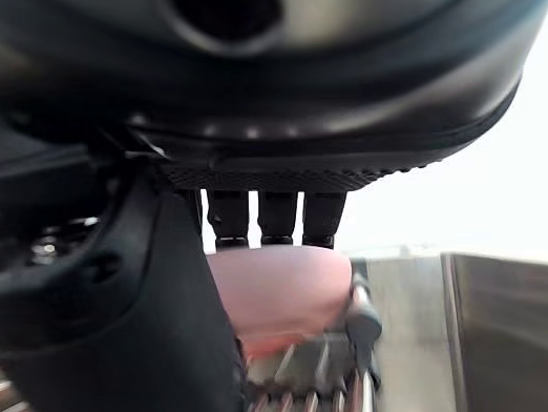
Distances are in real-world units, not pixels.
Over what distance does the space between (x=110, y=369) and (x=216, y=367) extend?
0.087ft

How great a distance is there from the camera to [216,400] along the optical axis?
7.6cm

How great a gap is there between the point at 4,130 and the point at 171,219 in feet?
0.099

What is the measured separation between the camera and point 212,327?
7.6cm

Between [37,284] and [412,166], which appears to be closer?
[37,284]

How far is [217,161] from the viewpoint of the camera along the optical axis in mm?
66

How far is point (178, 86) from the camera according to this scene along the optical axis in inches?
2.09

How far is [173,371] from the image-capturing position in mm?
65

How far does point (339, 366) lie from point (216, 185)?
115mm

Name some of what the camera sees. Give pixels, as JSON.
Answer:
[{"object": "plate", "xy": [288, 285]}]

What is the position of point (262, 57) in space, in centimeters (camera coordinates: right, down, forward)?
(-0.2, -2.3, 5.0)

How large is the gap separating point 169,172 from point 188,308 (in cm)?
3.0

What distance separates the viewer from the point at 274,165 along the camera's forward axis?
0.069 m

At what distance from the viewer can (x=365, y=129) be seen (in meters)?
0.061

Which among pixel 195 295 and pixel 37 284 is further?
pixel 195 295

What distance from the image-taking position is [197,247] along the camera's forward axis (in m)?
0.075

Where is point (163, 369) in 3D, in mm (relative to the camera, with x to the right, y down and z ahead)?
(-22, 33, 64)
